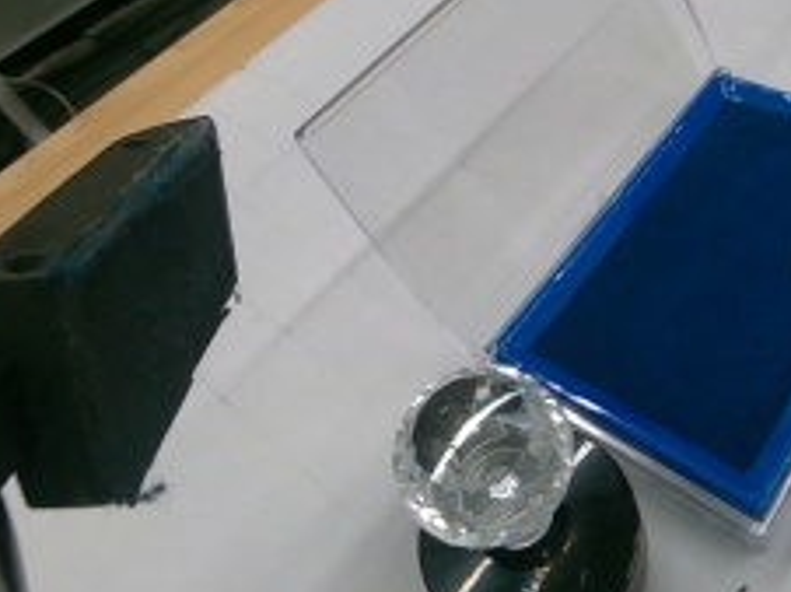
Please work out how wide the faceted crystal knob is. Reply in plain English.
=> 3.3 centimetres or so.
How far off is the faceted crystal knob from whoever took this picture? Reply in plain English.
=> Around 13.8 centimetres.
